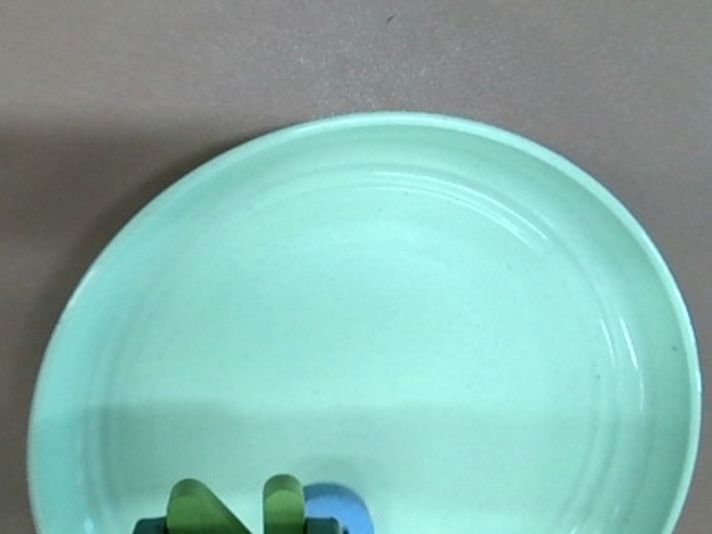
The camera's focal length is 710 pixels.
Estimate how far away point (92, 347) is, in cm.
20.1
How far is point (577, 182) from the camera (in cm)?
19.2
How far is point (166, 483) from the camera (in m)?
0.22
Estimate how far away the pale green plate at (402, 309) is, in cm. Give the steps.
Physical span ≈ 18.8 cm
Edges: (57, 328), (700, 410)
Apparent span = √((700 - 57)² + (410 - 328)²) = 648 px
Distance = focal length × physical span / apparent span = 710 × 18.8 / 648 = 20.6 cm
